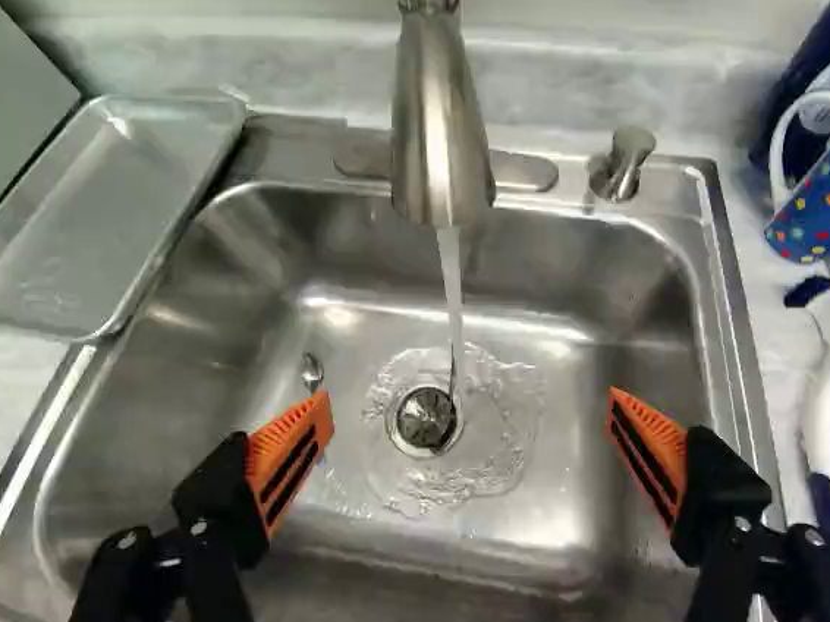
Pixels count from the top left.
What is the position of the faucet in meters, measured from the camera along the axes x right, y up, z backward?
Answer:
[-0.011, 0.067, -0.159]
With axes x right, y up, z backward, give the vector in meters that goes from the camera to the drain.
Answer:
[-0.059, -0.152, -0.507]
